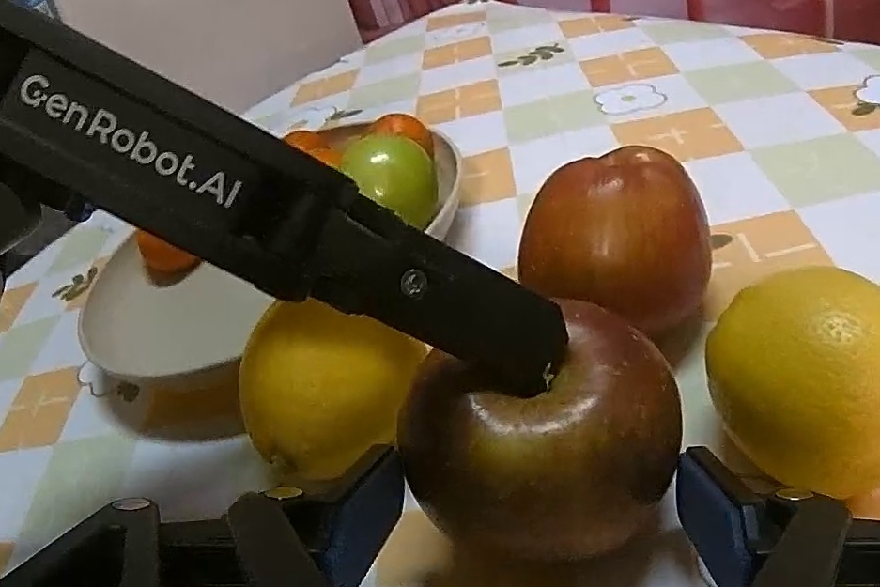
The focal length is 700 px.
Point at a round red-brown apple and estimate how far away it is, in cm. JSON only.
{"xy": [565, 472], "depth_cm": 11.9}
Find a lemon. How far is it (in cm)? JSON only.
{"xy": [826, 379], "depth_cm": 14.3}
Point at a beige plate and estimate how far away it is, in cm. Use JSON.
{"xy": [179, 333], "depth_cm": 28.6}
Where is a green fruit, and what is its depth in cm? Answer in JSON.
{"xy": [393, 172], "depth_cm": 28.1}
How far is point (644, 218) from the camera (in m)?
0.203
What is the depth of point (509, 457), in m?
0.119
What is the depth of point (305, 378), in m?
0.180
